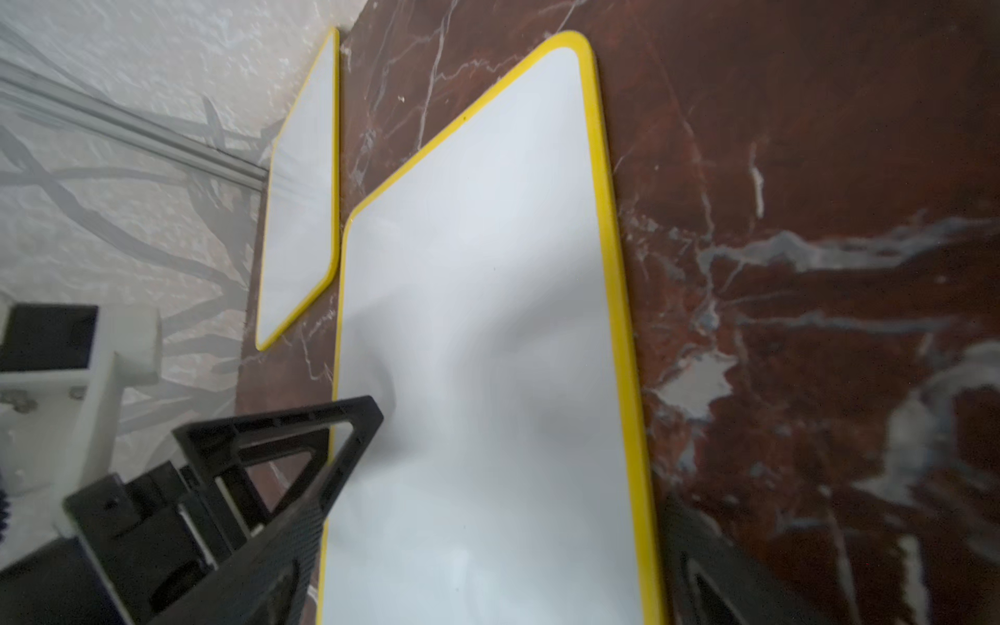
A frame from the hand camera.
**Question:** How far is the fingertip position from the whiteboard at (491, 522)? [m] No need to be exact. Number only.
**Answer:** 0.05

